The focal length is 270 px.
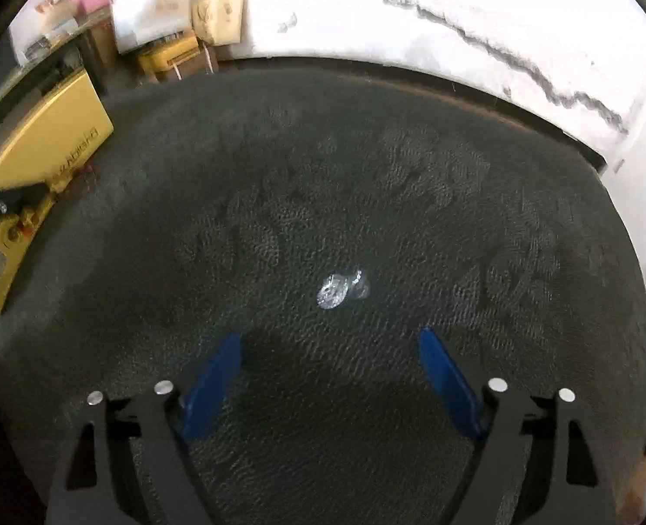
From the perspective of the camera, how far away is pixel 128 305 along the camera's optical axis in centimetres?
12.5

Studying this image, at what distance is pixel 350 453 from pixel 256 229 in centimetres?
12.3

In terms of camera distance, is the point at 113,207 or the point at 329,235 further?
the point at 113,207

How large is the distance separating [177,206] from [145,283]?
0.058m

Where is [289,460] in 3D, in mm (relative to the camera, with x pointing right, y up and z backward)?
(-14, -82, -88)

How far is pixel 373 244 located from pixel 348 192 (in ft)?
0.129

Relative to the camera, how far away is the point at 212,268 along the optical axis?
0.441ft

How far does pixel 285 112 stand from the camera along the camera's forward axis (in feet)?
0.688

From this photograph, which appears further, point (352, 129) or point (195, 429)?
point (352, 129)

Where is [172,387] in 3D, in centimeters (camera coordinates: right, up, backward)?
(-4.9, -4.0, -6.9)

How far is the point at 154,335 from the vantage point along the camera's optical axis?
11.6 centimetres

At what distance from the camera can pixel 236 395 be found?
0.336 ft

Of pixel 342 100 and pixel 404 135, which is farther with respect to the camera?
pixel 342 100

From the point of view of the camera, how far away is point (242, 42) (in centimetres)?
117.0

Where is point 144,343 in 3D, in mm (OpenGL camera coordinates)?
(-96, -43, -114)

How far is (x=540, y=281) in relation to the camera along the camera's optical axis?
11.9 cm

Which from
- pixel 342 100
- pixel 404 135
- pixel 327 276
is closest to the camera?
pixel 327 276

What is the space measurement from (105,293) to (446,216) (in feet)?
0.724

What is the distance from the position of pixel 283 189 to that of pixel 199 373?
0.117 meters

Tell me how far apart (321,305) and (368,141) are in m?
0.129

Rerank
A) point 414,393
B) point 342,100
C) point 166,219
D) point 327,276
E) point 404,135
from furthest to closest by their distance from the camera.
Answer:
1. point 342,100
2. point 404,135
3. point 166,219
4. point 327,276
5. point 414,393

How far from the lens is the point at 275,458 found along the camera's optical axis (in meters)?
0.088

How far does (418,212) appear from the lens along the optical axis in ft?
0.480
